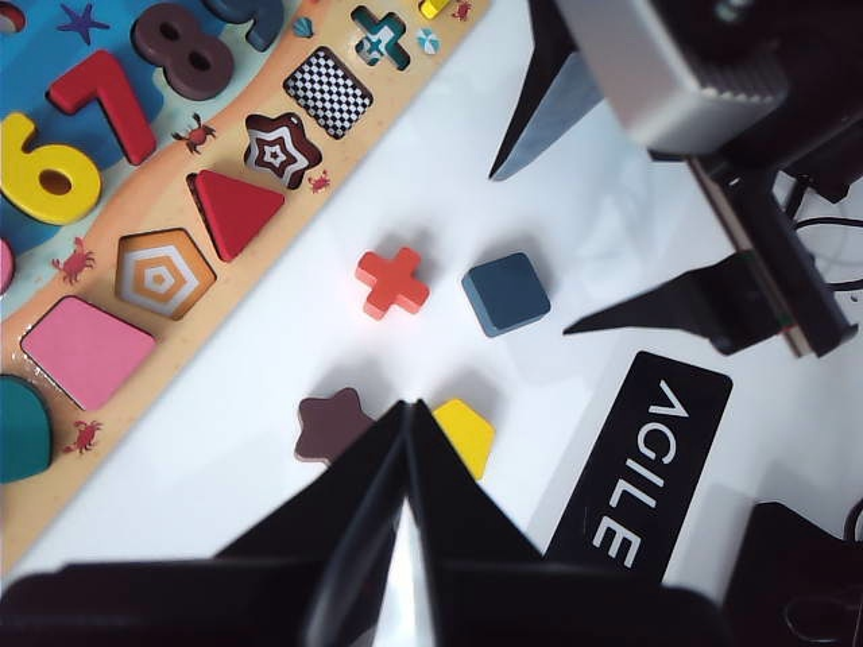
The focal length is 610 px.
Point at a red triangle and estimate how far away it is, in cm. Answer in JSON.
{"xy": [236, 209], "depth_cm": 29.2}
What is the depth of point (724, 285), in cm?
19.7
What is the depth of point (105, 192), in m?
0.272
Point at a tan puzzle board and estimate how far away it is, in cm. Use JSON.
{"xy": [149, 363], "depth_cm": 27.2}
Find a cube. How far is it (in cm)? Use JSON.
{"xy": [504, 291], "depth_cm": 33.1}
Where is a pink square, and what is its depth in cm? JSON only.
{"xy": [82, 352], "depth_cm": 25.6}
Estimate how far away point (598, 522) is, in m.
0.365
